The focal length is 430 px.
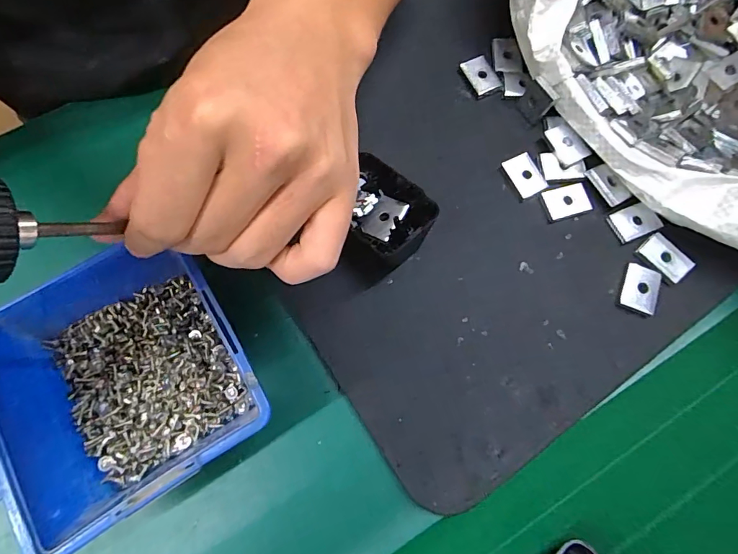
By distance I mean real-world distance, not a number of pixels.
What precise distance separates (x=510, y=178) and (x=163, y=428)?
255mm

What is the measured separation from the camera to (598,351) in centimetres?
26.1

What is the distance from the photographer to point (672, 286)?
0.269 m

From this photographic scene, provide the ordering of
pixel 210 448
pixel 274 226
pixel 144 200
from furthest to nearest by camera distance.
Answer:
pixel 210 448 > pixel 274 226 > pixel 144 200

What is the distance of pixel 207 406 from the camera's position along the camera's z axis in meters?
0.240

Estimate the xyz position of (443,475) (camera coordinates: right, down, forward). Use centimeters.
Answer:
(4.0, 10.5, 24.3)

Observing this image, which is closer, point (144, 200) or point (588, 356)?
point (144, 200)

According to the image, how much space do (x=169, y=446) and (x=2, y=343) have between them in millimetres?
99

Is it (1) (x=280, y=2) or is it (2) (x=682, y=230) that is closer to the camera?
(1) (x=280, y=2)

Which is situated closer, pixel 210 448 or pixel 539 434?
pixel 210 448

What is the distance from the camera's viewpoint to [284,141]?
13.4cm

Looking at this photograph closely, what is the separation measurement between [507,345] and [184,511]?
7.90 inches

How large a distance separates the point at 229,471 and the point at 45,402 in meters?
0.101

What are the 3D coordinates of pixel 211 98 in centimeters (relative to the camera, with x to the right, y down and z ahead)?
(-4.7, -5.3, 12.4)

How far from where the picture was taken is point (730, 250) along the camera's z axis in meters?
0.269

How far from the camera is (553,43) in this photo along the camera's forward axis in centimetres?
26.1

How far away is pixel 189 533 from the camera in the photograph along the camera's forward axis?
237 millimetres

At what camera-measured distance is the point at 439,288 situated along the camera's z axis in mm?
269

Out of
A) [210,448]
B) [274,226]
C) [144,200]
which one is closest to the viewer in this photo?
[144,200]

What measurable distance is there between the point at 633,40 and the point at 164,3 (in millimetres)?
299

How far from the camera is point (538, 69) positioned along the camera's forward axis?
272mm

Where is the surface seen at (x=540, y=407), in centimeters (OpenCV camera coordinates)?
(9.6, 7.2, 25.3)

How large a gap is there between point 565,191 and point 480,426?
0.154 metres
